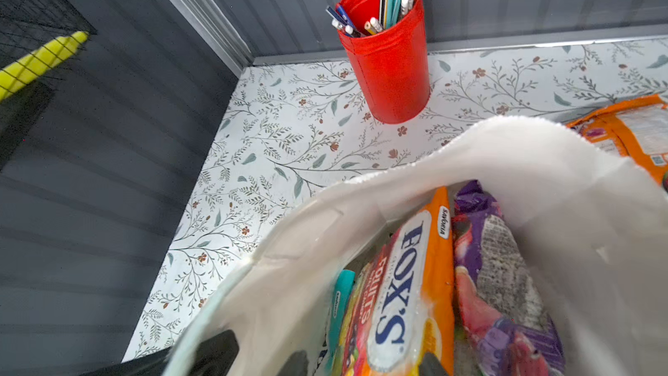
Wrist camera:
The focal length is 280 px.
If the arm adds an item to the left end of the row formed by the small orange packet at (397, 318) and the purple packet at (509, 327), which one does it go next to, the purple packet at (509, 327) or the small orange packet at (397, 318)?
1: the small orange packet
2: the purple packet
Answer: 1
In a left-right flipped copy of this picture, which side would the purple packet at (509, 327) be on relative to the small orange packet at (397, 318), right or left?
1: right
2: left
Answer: 2
